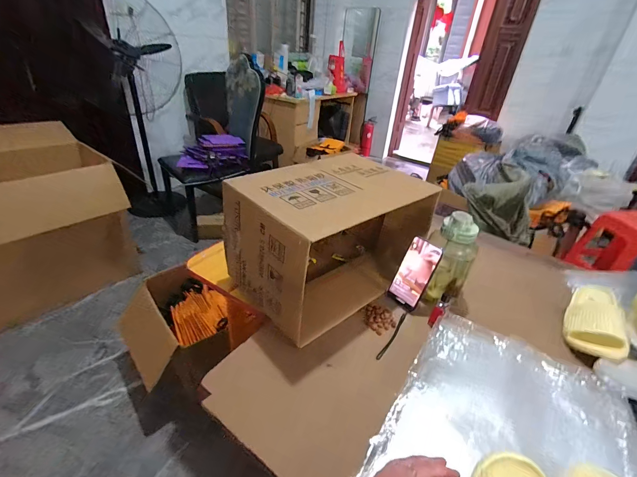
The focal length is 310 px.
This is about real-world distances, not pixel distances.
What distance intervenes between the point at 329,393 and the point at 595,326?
58.9 cm

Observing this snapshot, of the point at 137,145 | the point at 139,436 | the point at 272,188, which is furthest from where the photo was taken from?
the point at 137,145

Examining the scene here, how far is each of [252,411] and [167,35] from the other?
232.5 centimetres

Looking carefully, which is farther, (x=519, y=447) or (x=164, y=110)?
(x=164, y=110)

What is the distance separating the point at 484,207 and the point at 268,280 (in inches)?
43.82

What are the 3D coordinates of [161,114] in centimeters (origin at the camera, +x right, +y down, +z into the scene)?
(-116.7, -92.7, 228.6)

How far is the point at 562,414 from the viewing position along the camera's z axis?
487 mm

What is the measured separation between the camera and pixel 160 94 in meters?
2.244

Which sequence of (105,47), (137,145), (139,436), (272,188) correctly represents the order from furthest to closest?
(137,145), (105,47), (139,436), (272,188)

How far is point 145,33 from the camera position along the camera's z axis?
1883 millimetres

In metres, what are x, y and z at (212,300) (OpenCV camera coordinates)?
(-0.437, 0.255, 1.267)

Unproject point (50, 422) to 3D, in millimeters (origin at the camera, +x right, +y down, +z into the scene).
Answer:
(-958, 657, 1098)

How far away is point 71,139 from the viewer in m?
1.450

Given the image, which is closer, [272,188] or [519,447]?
[519,447]

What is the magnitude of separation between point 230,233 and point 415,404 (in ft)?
1.580

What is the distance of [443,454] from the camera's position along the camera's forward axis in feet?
1.426

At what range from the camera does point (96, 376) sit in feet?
4.061

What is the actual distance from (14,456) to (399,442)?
52.35 inches

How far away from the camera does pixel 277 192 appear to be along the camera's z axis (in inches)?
24.08

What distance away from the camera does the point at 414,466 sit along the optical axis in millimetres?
390

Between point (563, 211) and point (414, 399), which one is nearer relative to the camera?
point (414, 399)

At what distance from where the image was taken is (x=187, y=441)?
109.6cm

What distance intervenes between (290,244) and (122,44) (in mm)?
2136
